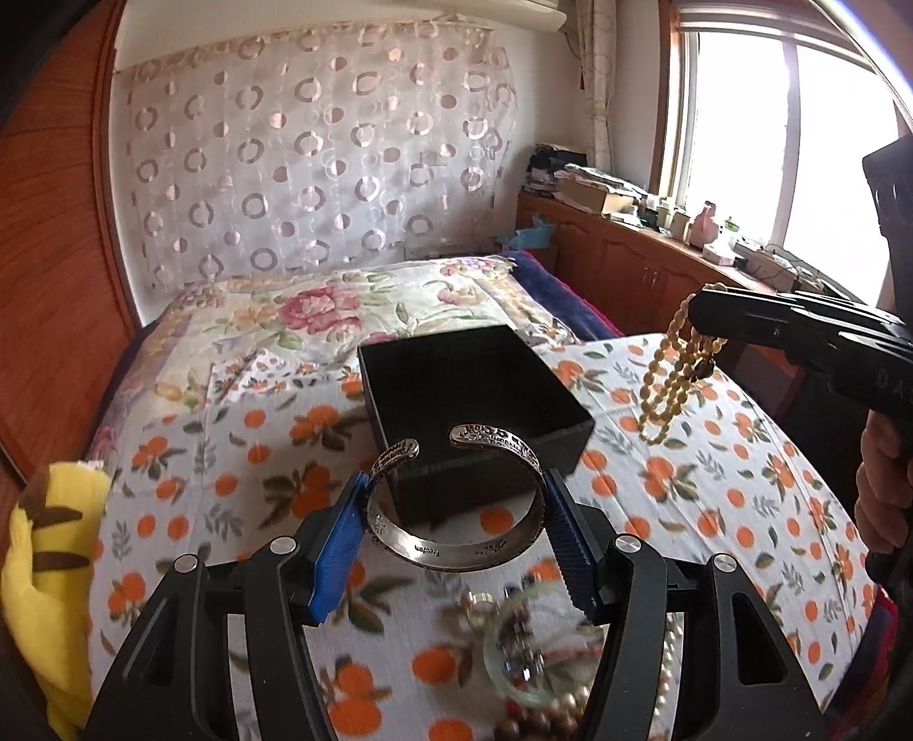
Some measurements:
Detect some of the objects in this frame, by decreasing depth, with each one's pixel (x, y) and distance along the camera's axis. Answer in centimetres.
1. blue plastic bag: [537, 236], 176.8 cm
2. cardboard box: [597, 199], 148.0 cm
3. pink bottle: [704, 231], 114.6 cm
4. floral blanket: [316, 322], 94.8 cm
5. black open box: [419, 388], 28.8 cm

